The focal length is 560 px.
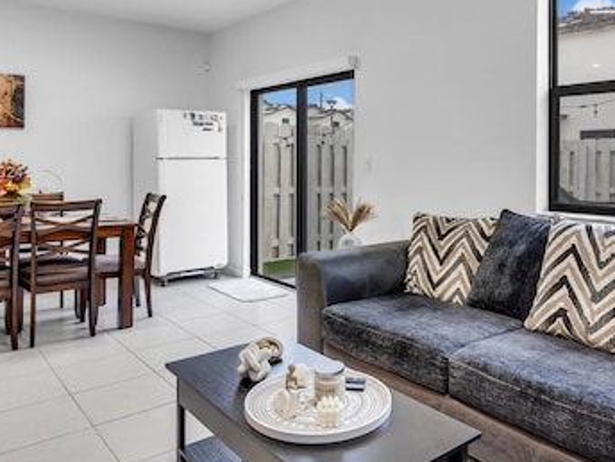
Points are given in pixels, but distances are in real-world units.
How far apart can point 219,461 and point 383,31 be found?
9.59 feet

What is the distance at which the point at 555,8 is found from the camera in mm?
2826

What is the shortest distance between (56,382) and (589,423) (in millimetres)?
2645

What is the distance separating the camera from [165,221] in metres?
5.33

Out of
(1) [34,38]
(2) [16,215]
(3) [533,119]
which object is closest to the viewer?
(3) [533,119]

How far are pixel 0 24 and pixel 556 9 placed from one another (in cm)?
458

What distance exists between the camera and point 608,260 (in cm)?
217

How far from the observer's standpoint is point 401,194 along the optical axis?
149 inches

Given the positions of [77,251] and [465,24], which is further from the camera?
[77,251]

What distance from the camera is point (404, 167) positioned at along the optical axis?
3736 mm

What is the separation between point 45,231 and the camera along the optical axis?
12.3 ft

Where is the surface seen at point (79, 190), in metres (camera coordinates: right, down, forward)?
(-2.12, -0.40, 5.52)

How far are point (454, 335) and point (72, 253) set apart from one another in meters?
2.69

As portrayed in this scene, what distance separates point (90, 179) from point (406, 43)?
3450 mm

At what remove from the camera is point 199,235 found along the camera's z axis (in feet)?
18.1

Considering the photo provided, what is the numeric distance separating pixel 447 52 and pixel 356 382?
2.30 metres

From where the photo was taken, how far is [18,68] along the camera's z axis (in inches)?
201

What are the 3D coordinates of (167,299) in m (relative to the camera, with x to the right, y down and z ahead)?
(-1.15, 0.55, 4.90)

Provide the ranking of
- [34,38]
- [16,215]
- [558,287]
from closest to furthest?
[558,287]
[16,215]
[34,38]

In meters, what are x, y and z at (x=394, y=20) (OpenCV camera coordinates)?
(0.61, -1.46, 3.69)

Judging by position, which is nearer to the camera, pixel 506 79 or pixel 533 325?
pixel 533 325

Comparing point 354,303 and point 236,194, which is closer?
point 354,303

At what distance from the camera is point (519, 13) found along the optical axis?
9.42 ft
